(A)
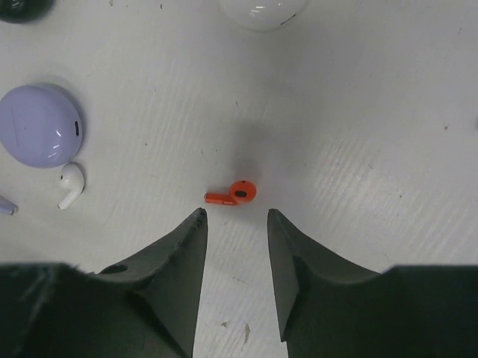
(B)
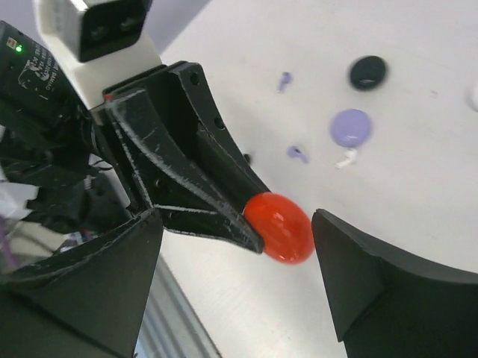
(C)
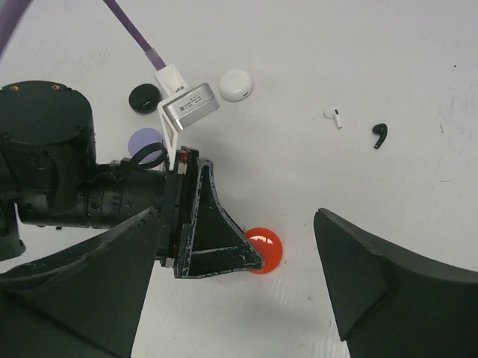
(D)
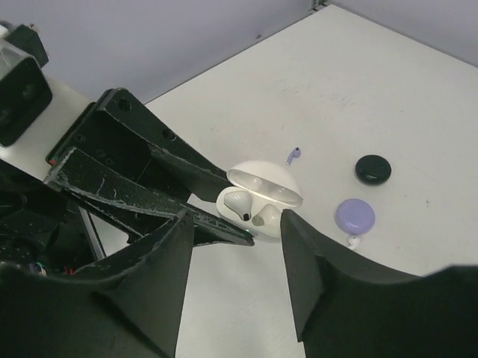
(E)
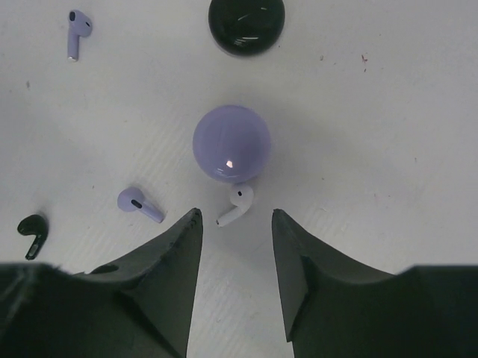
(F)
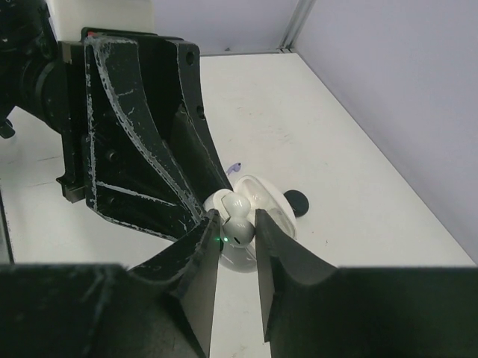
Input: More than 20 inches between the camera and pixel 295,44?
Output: Yes
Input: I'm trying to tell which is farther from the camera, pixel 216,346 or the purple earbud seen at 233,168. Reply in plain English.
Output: Probably the purple earbud seen at 233,168.
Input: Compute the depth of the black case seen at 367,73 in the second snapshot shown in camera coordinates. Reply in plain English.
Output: I'd say 14.8 inches.
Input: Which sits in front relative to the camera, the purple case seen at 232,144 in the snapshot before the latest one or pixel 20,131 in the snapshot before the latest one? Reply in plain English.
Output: Closer: the purple case seen at 232,144 in the snapshot before the latest one
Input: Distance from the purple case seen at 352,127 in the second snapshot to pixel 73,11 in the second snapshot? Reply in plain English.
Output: Estimated: 12.3 inches.
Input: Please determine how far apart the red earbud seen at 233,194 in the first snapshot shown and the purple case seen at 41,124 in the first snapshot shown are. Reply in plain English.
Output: I'd say 4.6 inches.
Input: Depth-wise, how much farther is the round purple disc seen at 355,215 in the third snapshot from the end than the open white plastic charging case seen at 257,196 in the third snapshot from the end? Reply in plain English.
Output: It's 8.3 inches farther away.
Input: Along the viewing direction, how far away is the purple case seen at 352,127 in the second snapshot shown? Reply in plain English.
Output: 14.1 inches.
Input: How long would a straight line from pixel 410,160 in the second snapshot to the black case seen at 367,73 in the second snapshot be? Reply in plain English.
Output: Straight line: 5.1 inches.
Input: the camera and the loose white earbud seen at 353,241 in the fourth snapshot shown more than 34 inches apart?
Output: No
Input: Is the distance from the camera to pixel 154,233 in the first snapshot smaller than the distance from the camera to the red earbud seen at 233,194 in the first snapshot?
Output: No
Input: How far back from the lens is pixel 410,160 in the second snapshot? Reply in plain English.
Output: 13.1 inches or so.
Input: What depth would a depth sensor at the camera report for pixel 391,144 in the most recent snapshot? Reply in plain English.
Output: Roughly 26.4 inches.
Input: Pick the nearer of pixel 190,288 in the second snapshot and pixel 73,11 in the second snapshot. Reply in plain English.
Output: Closer: pixel 73,11 in the second snapshot
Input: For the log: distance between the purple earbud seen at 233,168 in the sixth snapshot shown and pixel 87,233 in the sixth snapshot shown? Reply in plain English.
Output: Roughly 9.6 inches.
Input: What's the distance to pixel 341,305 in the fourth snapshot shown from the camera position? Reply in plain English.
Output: 2.5 inches from the camera.
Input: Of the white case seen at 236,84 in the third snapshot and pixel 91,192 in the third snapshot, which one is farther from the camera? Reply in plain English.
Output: the white case seen at 236,84 in the third snapshot
